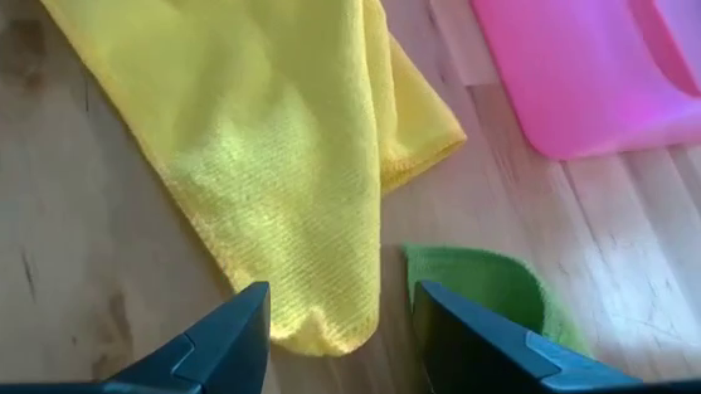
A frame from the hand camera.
[request] If I jog the gripper right, will it be heading away from the yellow towel at pixel (285, 113)?
[reply] yes
[request] Please say whether the green cloth at pixel (486, 276) appears left or right of the yellow towel at pixel (285, 113) in the photo.
[reply] right
[request] Moving the green cloth at pixel (486, 276) toward the yellow towel at pixel (285, 113): up or down, as seen in the picture?
[reply] up
